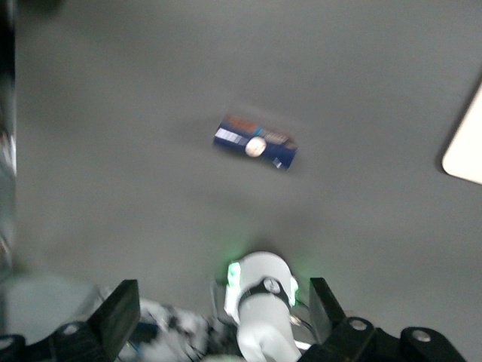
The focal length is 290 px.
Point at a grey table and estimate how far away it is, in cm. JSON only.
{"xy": [112, 151], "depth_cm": 60.0}
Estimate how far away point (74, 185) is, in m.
0.635
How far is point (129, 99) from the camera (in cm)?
56.0
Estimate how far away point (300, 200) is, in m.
0.627
